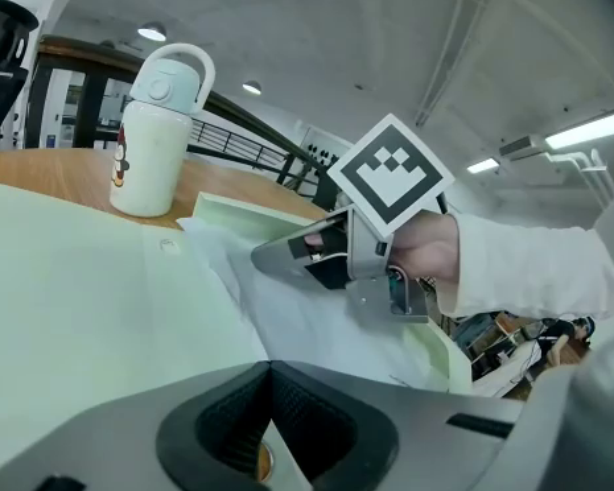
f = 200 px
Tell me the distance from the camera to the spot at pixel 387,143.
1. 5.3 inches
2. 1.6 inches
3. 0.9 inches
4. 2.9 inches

1

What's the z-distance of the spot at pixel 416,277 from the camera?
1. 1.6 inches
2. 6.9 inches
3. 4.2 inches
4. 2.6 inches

2

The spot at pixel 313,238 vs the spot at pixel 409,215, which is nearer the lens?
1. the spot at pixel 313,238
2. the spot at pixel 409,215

2

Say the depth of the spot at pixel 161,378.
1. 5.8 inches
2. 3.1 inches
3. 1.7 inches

2

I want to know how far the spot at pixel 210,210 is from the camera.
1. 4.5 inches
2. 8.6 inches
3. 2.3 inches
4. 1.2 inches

2

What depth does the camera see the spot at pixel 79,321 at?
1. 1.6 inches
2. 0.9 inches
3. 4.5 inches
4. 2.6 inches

4

